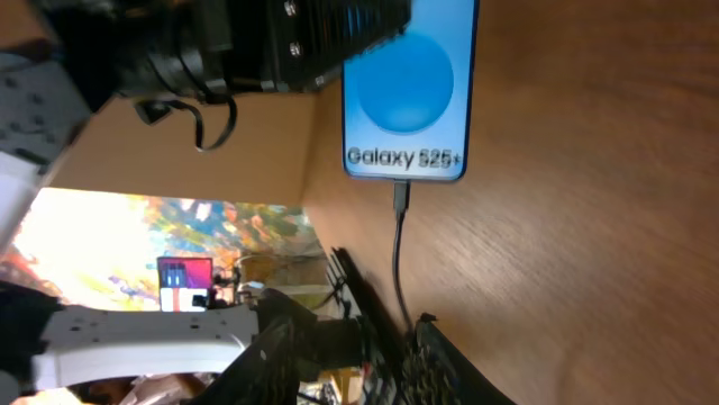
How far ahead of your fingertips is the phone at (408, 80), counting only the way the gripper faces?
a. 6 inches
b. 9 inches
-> a. 6 inches
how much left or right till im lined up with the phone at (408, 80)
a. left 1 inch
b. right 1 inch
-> b. right 1 inch
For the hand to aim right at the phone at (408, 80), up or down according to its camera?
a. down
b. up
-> b. up
